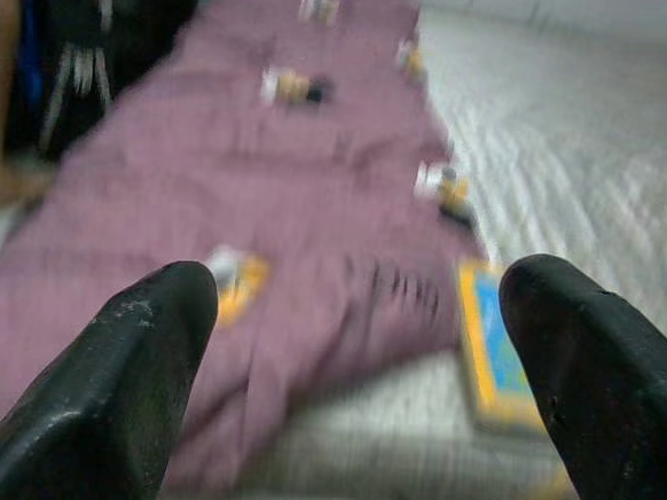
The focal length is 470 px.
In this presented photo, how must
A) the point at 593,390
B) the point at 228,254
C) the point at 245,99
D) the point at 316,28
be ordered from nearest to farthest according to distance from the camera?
the point at 593,390, the point at 228,254, the point at 245,99, the point at 316,28

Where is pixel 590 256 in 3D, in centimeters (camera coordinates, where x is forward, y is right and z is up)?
(56.5, 31.1, -0.8)

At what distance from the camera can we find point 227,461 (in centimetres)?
29.2

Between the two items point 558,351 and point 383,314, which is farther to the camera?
point 383,314

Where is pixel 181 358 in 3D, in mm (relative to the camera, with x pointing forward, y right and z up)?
(82, -27, -19)

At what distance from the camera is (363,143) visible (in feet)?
2.107

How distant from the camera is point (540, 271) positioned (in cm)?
9.2

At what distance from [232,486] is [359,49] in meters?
0.856

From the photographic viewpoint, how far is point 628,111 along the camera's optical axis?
3.227 ft

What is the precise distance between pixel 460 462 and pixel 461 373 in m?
0.078

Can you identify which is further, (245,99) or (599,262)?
(245,99)

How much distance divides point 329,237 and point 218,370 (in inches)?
8.37

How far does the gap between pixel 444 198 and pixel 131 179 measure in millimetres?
364

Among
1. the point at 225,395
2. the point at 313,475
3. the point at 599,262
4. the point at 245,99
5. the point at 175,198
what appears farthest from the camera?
the point at 245,99

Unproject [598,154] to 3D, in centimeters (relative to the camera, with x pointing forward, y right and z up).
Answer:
(79.9, 45.3, 16.4)

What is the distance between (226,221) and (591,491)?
1.422 feet

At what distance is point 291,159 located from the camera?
58.7 cm

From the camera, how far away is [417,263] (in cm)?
39.4

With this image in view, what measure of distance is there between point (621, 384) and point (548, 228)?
587 millimetres

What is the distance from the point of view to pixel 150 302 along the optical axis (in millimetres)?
74

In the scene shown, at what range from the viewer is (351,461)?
1.128 feet

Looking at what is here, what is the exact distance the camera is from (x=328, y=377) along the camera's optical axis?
1.046ft

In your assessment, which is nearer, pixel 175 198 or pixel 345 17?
pixel 175 198
